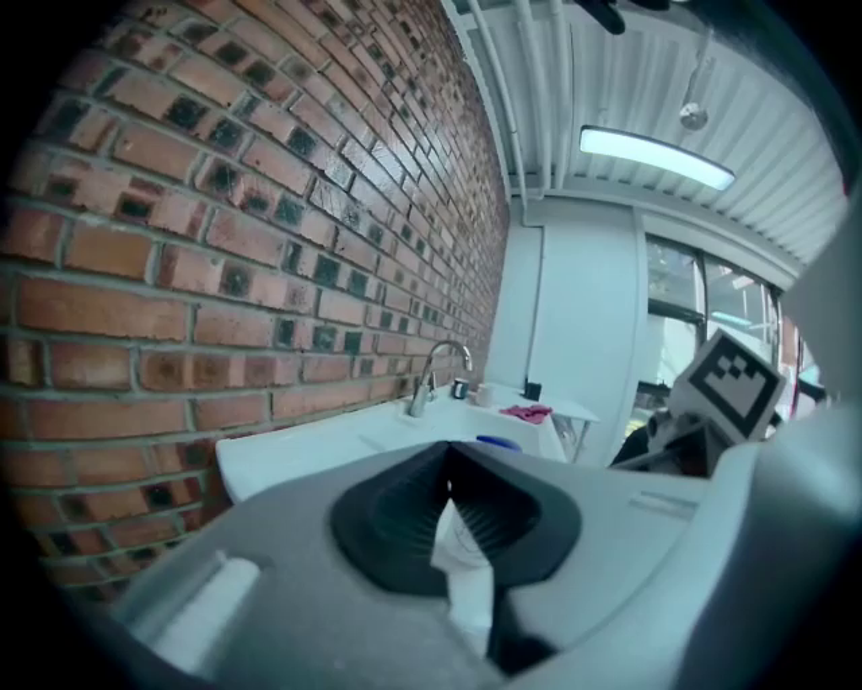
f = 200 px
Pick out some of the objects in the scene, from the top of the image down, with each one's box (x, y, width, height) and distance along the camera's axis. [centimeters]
- chrome faucet: [408, 340, 65, 78], 60.5 cm
- white cup: [475, 384, 18, 23], 88.9 cm
- pink cloth: [501, 404, 53, 21], 80.9 cm

